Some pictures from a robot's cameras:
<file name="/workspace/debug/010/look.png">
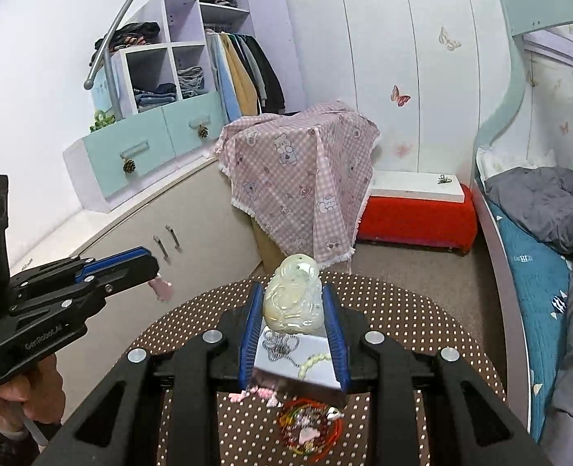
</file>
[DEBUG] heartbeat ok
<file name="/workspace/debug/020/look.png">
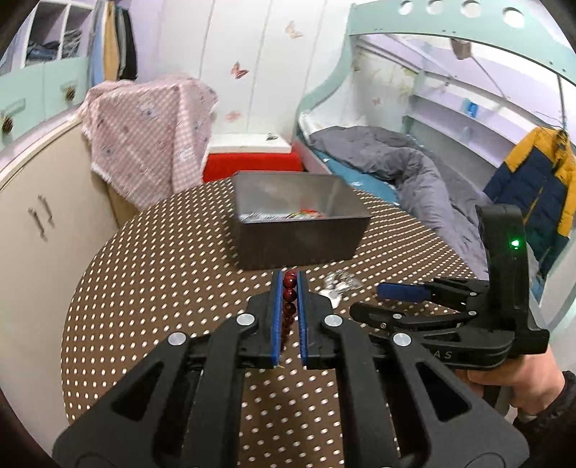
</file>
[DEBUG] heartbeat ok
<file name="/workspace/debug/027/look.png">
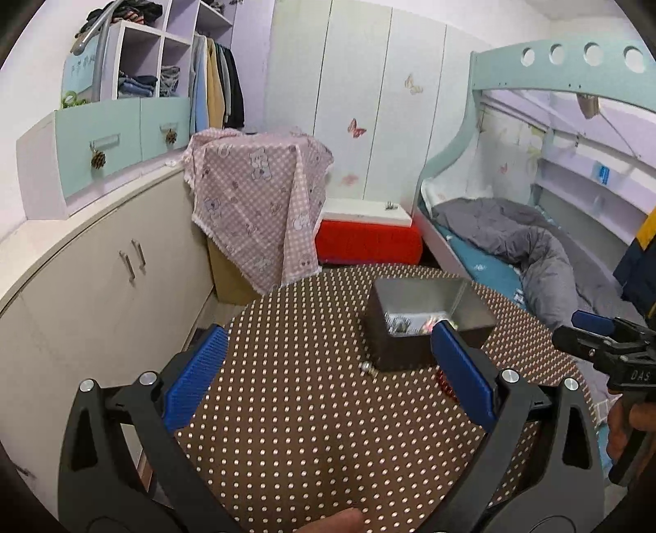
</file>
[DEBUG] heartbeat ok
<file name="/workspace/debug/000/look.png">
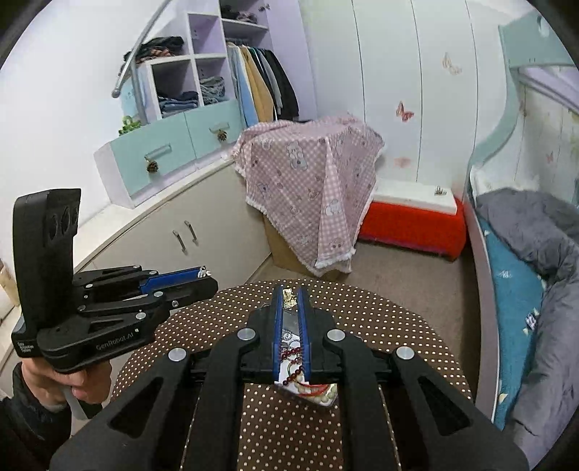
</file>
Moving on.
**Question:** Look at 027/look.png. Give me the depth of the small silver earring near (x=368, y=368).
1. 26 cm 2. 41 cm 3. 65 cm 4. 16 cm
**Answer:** 1. 26 cm

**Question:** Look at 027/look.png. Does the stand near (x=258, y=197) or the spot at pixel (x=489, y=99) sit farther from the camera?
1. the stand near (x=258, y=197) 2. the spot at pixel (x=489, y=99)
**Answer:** 2. the spot at pixel (x=489, y=99)

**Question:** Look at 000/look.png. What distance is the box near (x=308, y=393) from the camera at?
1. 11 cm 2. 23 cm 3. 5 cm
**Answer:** 2. 23 cm

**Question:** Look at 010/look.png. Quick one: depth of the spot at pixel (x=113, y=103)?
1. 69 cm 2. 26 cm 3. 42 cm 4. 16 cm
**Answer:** 1. 69 cm

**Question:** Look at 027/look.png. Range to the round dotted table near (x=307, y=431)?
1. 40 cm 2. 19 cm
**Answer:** 2. 19 cm

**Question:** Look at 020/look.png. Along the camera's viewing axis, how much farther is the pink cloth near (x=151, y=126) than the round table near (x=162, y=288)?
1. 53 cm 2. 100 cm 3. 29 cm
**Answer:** 1. 53 cm

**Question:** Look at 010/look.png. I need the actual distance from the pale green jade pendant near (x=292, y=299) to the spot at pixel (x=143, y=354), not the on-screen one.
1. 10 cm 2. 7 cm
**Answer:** 2. 7 cm

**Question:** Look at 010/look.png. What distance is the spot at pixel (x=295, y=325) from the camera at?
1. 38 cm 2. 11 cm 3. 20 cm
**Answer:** 2. 11 cm

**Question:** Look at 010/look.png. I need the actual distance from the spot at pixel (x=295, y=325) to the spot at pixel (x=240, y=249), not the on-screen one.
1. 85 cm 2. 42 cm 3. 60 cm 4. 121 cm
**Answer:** 4. 121 cm

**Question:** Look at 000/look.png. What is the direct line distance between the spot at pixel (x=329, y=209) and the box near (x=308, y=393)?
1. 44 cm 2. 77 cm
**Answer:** 2. 77 cm

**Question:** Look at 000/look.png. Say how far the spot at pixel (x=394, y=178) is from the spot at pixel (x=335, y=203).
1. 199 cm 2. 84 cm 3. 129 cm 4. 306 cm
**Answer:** 2. 84 cm

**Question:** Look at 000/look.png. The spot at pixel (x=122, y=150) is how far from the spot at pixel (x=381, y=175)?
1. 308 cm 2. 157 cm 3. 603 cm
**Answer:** 2. 157 cm

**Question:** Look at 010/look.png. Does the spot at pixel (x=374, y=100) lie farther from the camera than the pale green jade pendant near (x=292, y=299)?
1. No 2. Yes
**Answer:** 2. Yes

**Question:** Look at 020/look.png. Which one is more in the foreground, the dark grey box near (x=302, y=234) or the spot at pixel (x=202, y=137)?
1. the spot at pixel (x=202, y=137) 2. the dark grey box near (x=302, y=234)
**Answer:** 2. the dark grey box near (x=302, y=234)

